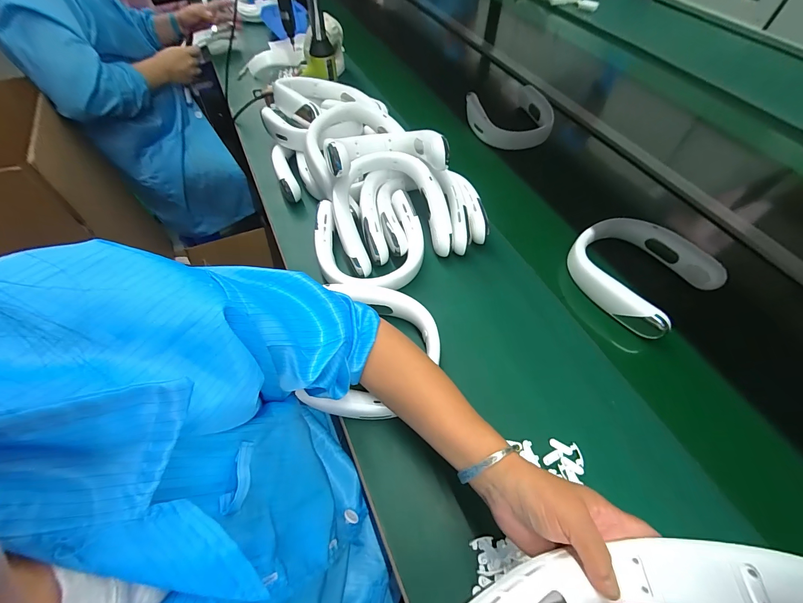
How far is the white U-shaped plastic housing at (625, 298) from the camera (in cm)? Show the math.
Opposite edges: (568, 253), (671, 328)
Real size ≈ 21.5 cm
Size in pixels = sqrt((671 - 568)^2 + (328 - 253)^2) = 127 px
Focal length ≈ 340 px
Depth = focal length * real size / size in pixels = 340 * 21.5 / 127 = 57.6 cm
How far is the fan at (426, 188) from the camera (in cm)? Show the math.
Opposite edges: (343, 173), (368, 275)
Real size ≈ 17.9 cm
Size in pixels = sqrt((368 - 343)^2 + (275 - 173)^2) = 105 px
Depth = focal length * real size / size in pixels = 340 * 17.9 / 105 = 58.0 cm
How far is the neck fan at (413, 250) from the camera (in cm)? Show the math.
Opposite edges: (314, 245), (423, 245)
Real size ≈ 18.8 cm
Size in pixels = 423 - 314 = 109 px
Depth = focal length * real size / size in pixels = 340 * 18.8 / 109 = 58.6 cm
